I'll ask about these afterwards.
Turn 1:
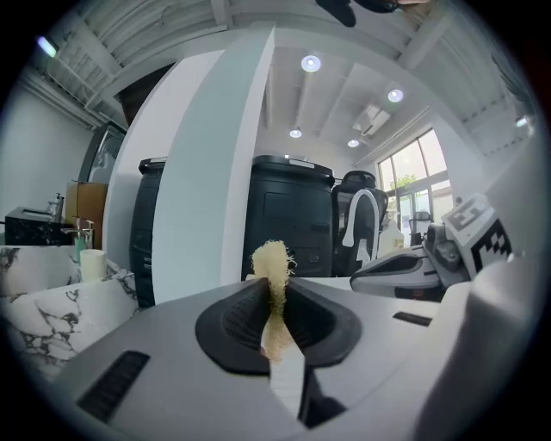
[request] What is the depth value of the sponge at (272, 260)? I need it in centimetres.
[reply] 10.0 centimetres.
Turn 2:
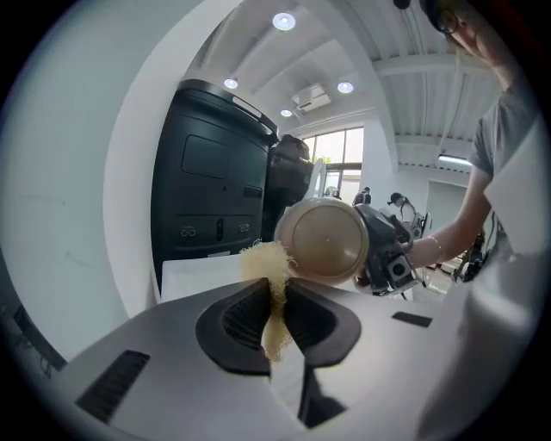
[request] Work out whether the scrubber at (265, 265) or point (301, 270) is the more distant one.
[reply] Point (301, 270).
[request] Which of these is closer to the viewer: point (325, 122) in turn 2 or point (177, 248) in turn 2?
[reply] Point (177, 248) in turn 2 sits closer.
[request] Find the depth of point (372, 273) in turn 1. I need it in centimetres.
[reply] That's 12.8 centimetres.
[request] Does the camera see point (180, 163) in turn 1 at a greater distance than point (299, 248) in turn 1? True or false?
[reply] false
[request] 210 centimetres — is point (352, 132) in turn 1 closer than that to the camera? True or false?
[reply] false
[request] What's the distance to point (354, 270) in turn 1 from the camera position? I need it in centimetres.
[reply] About 79.6 centimetres.
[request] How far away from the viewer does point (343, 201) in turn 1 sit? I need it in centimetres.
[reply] The depth is 83.2 centimetres.
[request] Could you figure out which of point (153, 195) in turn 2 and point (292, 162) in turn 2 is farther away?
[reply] Point (292, 162) in turn 2, I'd say.
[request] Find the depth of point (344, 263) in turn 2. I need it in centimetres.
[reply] Its depth is about 10.5 centimetres.
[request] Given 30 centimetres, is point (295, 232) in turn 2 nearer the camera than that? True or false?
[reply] true
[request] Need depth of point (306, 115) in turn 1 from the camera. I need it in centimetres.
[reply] Depth: 463.0 centimetres.
